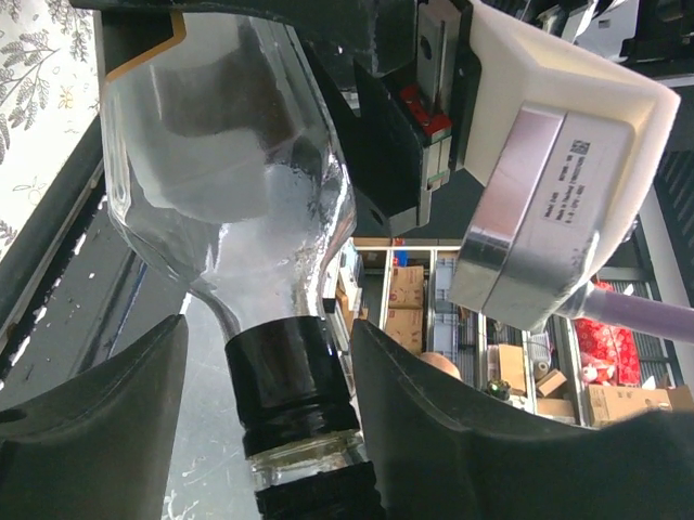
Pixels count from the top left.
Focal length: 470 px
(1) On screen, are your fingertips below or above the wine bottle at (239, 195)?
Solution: Below
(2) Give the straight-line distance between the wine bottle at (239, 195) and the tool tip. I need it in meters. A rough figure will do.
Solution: Approximately 0.05m
